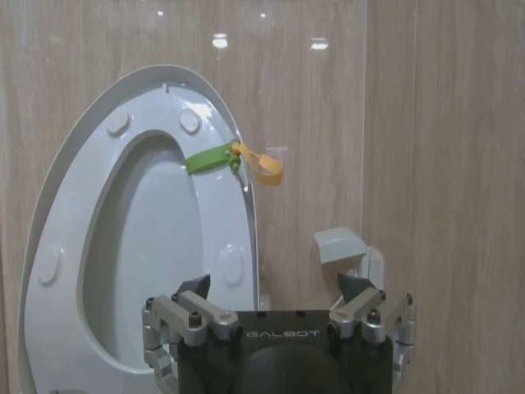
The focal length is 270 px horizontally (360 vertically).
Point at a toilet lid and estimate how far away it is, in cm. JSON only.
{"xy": [126, 227], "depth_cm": 49.1}
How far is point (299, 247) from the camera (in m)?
0.785
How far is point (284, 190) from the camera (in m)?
0.775
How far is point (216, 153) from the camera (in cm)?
44.9
